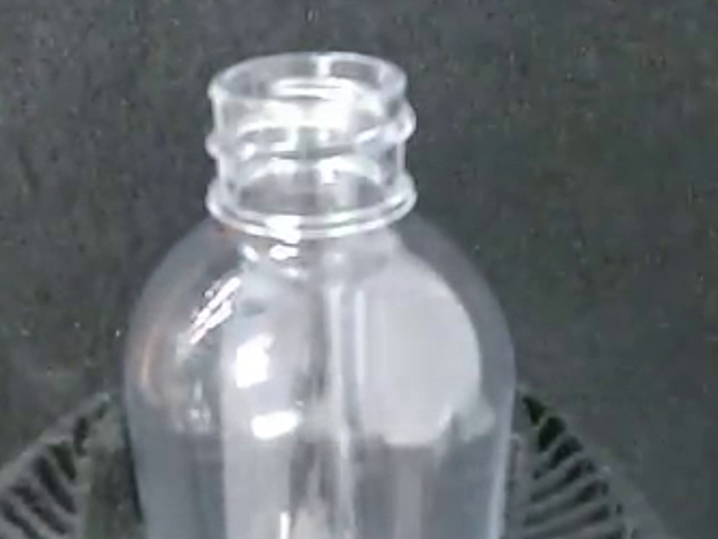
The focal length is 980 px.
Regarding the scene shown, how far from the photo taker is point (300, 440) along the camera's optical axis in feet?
0.352

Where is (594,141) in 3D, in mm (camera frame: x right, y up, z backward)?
(47, 26, -204)

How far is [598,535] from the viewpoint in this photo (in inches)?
4.08

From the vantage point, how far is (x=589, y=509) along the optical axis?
107 millimetres

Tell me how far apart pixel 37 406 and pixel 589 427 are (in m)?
0.113

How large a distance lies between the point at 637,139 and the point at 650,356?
4.4 centimetres

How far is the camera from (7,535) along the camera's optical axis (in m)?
0.100

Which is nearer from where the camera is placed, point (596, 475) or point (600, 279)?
point (596, 475)

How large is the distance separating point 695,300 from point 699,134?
0.033 m

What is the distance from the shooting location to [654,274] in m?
0.203

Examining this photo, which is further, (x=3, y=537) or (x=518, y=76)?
(x=518, y=76)

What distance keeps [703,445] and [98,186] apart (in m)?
0.133

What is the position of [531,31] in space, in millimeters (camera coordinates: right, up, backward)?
(35, 48, -205)

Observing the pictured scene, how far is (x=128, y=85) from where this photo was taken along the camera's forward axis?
0.663 feet

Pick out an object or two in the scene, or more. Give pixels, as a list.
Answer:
- clear bottle [322, 330]

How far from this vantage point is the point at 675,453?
0.659 ft

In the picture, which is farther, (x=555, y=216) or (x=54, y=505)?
(x=555, y=216)

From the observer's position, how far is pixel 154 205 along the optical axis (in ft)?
0.658
